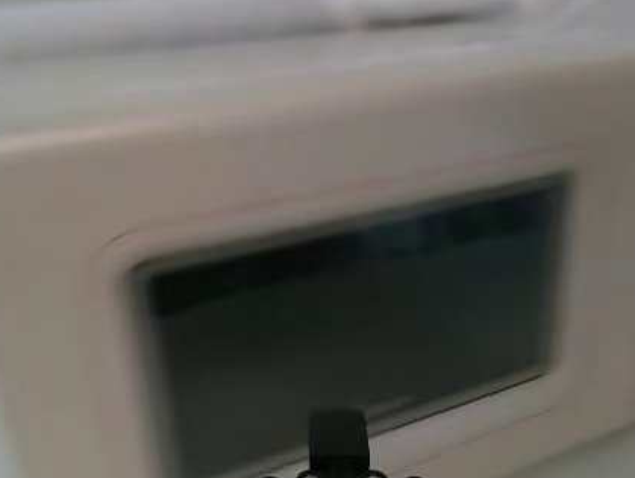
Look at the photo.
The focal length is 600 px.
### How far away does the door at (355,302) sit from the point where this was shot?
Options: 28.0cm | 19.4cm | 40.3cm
28.0cm

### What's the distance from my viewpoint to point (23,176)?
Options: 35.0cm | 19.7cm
19.7cm

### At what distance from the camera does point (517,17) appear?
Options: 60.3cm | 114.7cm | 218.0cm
60.3cm

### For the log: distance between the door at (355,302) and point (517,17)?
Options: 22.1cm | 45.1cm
45.1cm

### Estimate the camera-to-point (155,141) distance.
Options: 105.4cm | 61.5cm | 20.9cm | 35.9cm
20.9cm

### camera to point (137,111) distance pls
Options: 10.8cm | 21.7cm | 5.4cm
21.7cm

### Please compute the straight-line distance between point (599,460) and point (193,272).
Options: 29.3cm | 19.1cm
29.3cm

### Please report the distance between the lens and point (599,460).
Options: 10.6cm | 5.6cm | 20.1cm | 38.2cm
38.2cm

